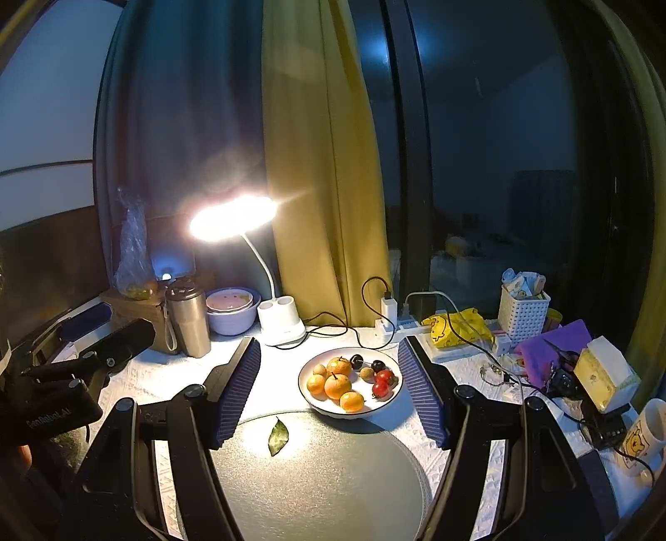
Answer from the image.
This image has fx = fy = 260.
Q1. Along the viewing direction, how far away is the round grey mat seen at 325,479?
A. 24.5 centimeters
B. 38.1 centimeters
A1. A

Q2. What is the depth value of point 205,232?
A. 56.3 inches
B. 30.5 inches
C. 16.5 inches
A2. C

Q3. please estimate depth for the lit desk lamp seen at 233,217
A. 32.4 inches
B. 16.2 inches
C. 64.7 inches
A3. B

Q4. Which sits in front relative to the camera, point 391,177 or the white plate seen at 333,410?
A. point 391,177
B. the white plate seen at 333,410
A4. B

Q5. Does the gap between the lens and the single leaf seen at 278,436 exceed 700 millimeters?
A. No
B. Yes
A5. A

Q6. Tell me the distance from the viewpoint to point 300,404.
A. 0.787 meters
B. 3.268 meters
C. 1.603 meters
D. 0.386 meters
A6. D

